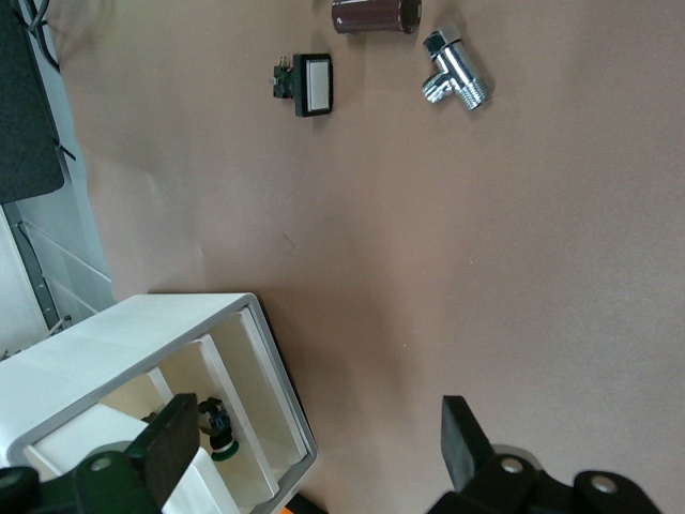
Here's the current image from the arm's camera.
Estimate how far from the lens the chrome valve is. Use a full sentence. The range from the camera to the chrome valve is 28.4 centimetres.
Approach-axis distance from fingertips to the brown cylinder, please. Use a full sentence. Along the gripper's pointing direction, the brown cylinder lies ahead of the fingertips by 15.1 centimetres.
Is the chrome valve positioned to the left or right of the gripper in this frame? Use a full sentence. Relative to my fingers, the chrome valve is on my right.
How much should the claw move across and up or down to aim at the brown cylinder? Use a full sentence. The gripper is lined up with the brown cylinder once it moves 3.1 centimetres to the right and 22.5 centimetres up.
The chrome valve - up or down from the gripper's centerline in the wrist image? Use a full sentence. The gripper, to aim squarely at the chrome valve, must move in the image up.
